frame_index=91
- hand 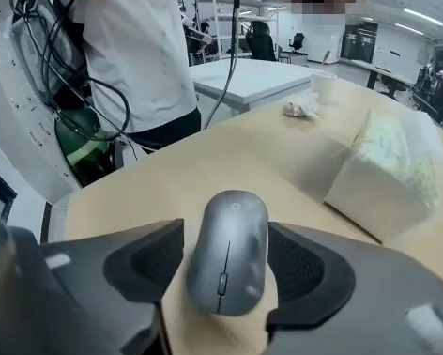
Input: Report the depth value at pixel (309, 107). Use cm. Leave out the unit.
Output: 23.5
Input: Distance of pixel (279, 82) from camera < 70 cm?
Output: yes
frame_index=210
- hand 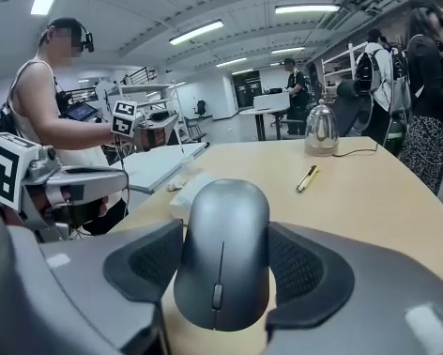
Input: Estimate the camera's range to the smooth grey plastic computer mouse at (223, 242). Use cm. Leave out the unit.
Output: 8.8
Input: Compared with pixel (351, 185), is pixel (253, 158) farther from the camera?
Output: yes
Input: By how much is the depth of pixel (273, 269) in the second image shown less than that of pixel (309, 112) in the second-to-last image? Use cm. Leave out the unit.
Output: 14.6
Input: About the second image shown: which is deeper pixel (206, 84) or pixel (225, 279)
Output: pixel (206, 84)
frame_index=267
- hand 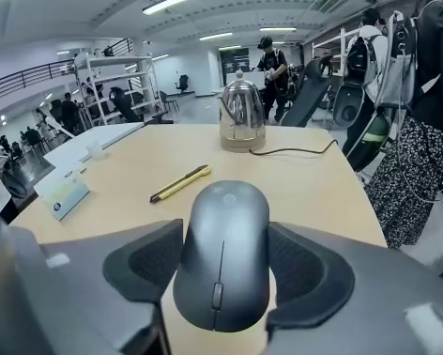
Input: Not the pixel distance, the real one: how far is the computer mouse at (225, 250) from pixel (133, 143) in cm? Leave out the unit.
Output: 70.8
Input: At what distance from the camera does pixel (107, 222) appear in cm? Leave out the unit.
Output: 27.2
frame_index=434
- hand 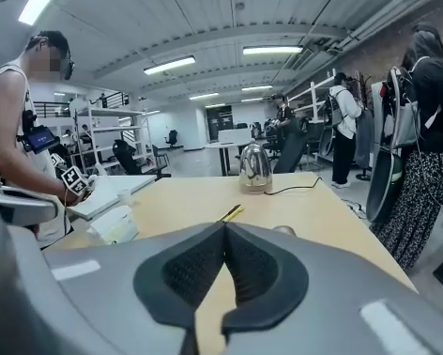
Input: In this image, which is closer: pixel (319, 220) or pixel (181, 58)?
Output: pixel (319, 220)
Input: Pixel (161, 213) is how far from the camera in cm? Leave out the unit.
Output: 56.1
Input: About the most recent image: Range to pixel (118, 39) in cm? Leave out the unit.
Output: 143.6
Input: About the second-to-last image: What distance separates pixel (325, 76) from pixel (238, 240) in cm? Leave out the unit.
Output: 88.8
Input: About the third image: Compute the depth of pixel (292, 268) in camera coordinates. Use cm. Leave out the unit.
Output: 6.9
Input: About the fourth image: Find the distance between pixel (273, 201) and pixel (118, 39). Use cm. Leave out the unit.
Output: 324.2
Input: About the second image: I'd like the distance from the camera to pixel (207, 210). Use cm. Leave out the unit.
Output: 10.1
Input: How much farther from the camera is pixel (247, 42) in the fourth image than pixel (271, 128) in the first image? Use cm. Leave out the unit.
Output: 186.6
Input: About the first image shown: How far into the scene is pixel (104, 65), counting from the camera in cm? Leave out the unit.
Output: 19.4
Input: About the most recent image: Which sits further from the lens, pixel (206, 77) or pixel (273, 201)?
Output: pixel (206, 77)
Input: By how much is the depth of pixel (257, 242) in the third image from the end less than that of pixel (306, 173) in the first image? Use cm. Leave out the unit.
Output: 7.8
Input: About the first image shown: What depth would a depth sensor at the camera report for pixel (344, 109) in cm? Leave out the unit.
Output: 26.1
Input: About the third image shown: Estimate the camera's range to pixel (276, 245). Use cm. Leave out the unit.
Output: 8.6
